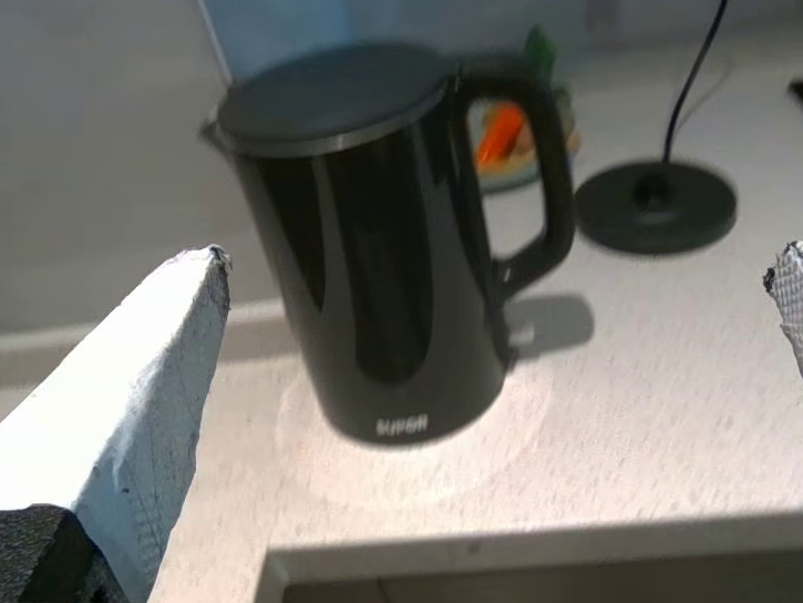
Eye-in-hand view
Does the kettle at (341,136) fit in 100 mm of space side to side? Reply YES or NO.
NO
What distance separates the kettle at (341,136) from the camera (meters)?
0.357 m
